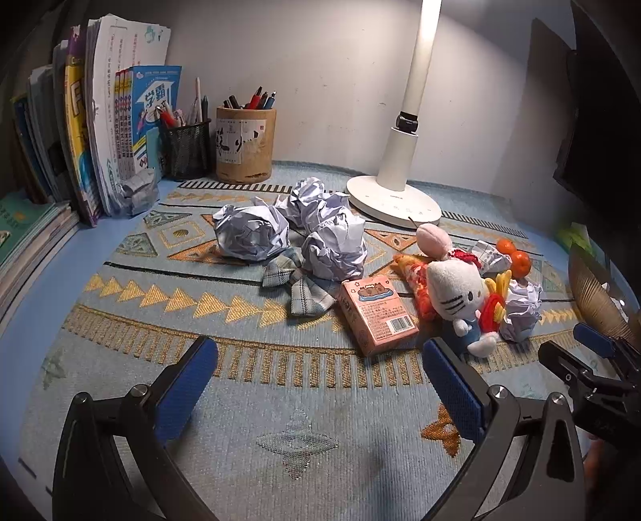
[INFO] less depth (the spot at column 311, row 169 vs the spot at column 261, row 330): spot at column 261, row 330
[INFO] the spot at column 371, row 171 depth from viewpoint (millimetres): 441
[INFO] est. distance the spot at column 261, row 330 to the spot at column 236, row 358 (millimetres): 30
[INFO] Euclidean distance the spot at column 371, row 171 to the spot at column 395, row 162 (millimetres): 89
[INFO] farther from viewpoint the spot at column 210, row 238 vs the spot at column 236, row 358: spot at column 210, row 238
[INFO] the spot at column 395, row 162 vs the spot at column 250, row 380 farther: spot at column 395, row 162
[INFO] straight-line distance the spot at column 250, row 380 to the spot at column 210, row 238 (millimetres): 165
